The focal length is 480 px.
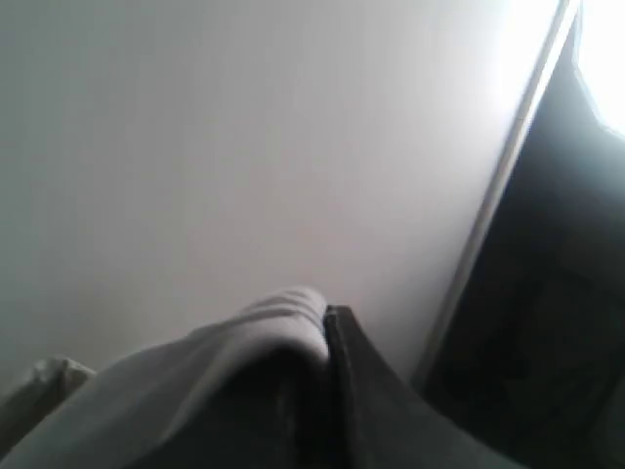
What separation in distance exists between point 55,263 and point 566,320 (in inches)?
94.47

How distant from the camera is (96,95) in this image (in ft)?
1.807

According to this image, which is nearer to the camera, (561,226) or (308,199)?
(308,199)

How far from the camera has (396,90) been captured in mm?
916

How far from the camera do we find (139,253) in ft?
2.227

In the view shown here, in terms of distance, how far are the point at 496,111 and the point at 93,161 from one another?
3.256 ft

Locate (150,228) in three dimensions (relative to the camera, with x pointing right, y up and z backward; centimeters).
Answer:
(-22.3, -2.1, -67.4)

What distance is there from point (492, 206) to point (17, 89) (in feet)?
4.028

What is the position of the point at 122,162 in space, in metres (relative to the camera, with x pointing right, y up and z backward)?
(-0.236, 0.063, -0.606)

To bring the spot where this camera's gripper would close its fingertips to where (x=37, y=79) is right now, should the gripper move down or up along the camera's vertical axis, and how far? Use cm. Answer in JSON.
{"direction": "up", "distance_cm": 17.1}

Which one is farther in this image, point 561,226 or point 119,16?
point 561,226

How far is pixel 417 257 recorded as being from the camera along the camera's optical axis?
4.187ft

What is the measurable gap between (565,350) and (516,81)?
1.666 metres

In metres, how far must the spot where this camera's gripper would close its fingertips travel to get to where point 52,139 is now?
0.523

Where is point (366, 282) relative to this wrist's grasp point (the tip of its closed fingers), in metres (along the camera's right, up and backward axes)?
(0.132, -0.135, -1.026)

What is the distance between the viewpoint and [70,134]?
0.551 metres

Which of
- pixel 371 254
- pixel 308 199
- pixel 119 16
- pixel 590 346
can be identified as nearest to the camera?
pixel 119 16

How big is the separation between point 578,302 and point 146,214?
7.498ft

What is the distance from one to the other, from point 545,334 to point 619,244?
1.934ft

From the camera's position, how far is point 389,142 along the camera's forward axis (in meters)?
0.969

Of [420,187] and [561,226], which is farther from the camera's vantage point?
[561,226]

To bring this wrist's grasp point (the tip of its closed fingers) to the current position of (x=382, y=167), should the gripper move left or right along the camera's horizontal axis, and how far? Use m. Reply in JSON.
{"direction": "right", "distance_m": 0.147}

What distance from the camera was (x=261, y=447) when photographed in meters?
0.062

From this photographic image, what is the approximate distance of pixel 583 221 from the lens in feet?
7.436

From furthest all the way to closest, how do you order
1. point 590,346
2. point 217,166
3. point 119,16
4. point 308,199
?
point 590,346, point 308,199, point 217,166, point 119,16

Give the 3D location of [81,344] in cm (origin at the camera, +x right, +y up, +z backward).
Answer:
(-32.1, -18.4, -68.1)

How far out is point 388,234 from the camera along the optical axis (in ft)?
3.689
